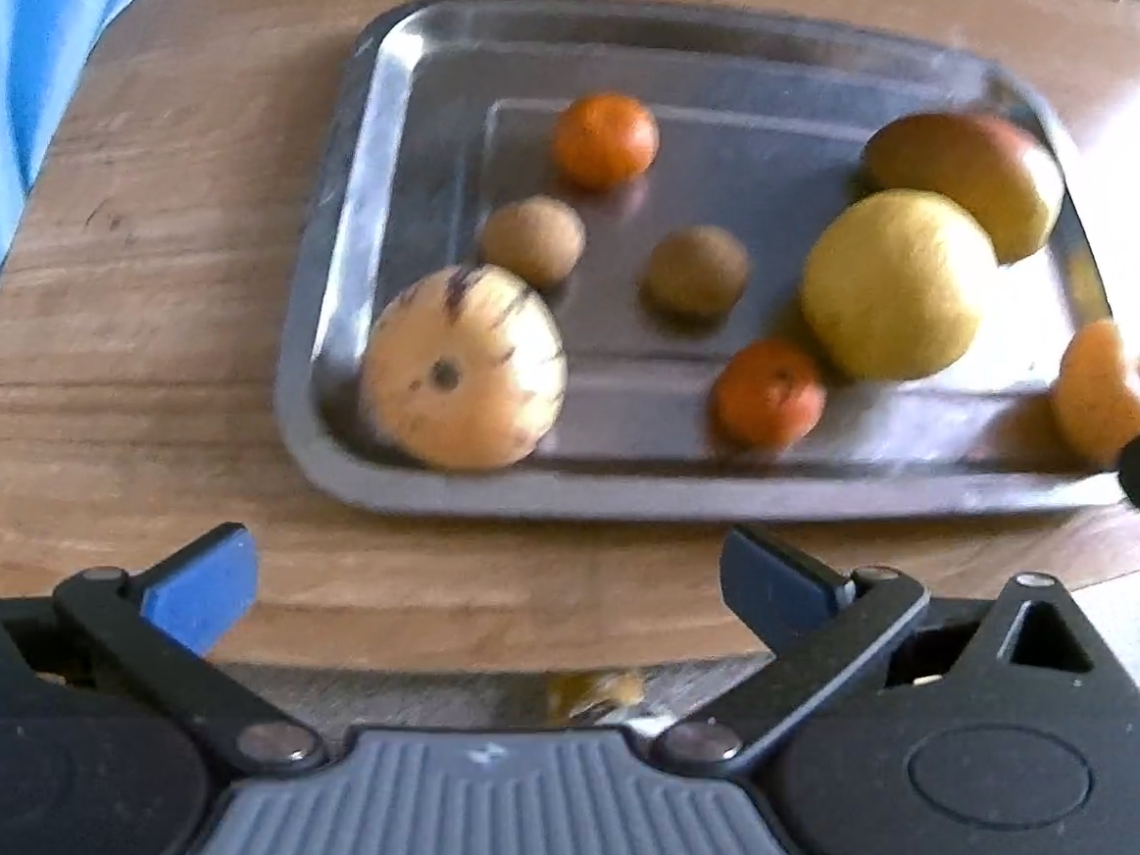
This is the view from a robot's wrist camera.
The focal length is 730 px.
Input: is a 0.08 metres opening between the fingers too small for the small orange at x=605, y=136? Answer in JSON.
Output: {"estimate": false}
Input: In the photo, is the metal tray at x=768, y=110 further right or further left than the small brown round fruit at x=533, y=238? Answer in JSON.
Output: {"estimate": "right"}
